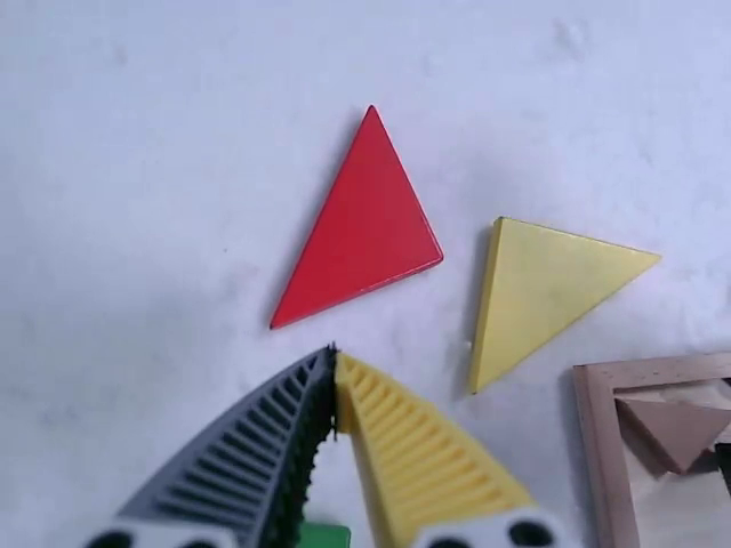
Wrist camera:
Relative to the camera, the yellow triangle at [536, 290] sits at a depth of 19 cm.
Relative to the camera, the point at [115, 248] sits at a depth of 18 cm.
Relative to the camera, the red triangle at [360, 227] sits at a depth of 18 cm.
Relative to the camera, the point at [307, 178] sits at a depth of 19 cm.
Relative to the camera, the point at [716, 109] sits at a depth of 23 cm.
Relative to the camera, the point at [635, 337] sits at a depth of 20 cm.
